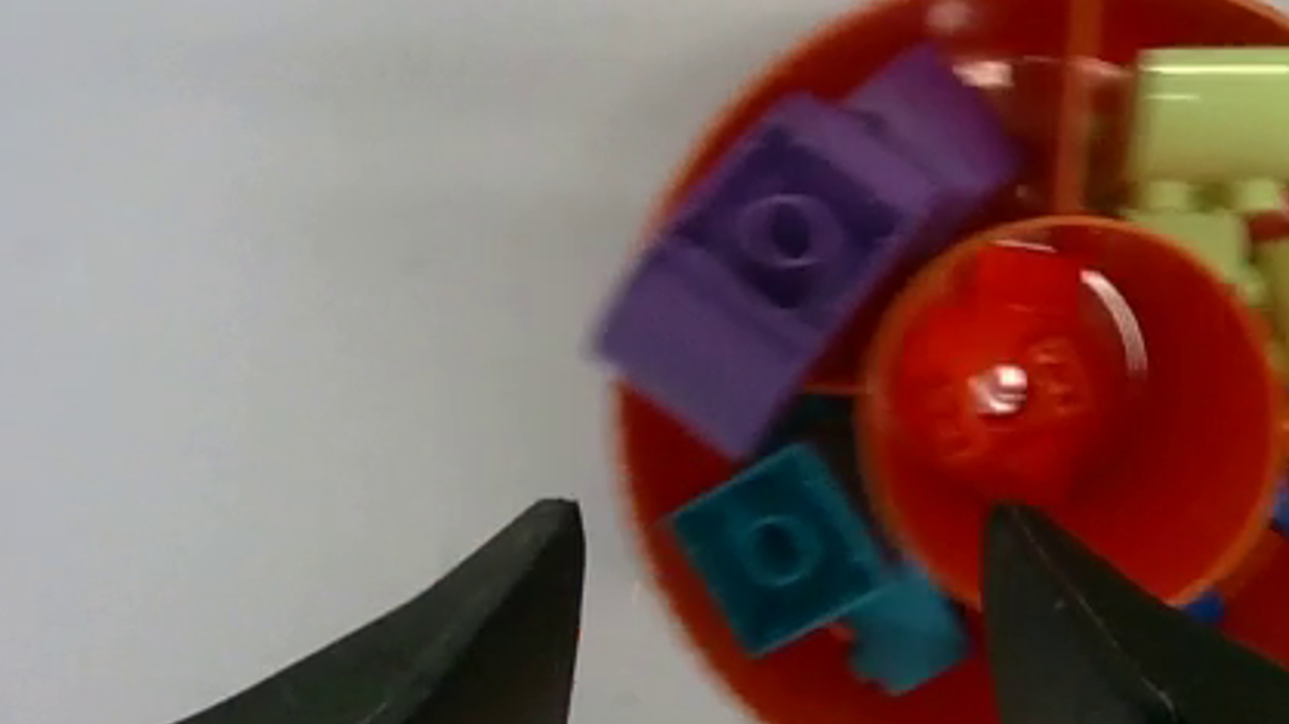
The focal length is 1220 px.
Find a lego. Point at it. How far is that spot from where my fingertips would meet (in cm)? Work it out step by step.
Where the fingertips would meet: pixel (779, 524), depth ≈ 14.9 cm
Lego: pixel (775, 540), depth ≈ 22.3 cm
Forward = object depth - fingertip depth = 22.3 - 14.9 = 7.4 cm
Right of the fingertips ≈ -0.2 cm
Down from the fingertips ≈ 1.4 cm
Straight-line distance = √(forward² + right² + down²) = √(7.4² + (-0.2)² + 1.4²) = 7.5 cm
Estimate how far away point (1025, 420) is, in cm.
24.9
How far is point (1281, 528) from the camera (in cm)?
25.6
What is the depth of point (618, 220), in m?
0.299
